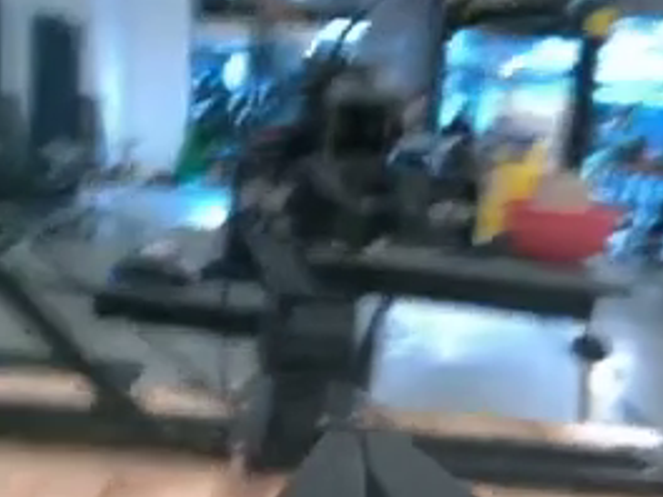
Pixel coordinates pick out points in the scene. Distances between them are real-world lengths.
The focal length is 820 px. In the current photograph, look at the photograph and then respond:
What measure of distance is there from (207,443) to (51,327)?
0.183 m

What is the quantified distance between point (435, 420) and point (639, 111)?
16.057 feet

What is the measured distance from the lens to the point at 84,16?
505.4 centimetres

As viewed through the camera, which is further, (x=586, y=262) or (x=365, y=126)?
(x=586, y=262)

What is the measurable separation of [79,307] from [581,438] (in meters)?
0.666

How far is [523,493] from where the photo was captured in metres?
0.737

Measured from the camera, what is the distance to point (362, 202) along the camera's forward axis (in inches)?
21.93

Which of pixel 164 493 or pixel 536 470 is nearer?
pixel 164 493

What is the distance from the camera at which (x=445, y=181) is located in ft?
1.974

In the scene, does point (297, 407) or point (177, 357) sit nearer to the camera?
point (297, 407)

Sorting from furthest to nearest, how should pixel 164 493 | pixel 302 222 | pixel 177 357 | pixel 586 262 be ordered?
pixel 586 262, pixel 177 357, pixel 164 493, pixel 302 222

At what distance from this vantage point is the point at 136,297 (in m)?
1.081

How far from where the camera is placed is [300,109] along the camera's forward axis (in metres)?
0.638

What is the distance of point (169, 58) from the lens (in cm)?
520.6

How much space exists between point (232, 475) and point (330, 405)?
11.2 centimetres

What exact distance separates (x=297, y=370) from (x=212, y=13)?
15.548 ft

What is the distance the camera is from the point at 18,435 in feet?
2.414

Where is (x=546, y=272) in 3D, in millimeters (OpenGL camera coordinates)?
(275, -33, -1072)

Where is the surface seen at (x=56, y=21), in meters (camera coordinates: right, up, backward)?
(-1.678, 1.373, -5.016)

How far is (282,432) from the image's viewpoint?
2.408 feet

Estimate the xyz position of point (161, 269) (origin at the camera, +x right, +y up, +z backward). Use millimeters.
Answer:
(-242, -31, -1151)

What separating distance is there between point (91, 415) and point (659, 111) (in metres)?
5.130

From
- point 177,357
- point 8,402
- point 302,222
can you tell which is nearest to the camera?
point 302,222
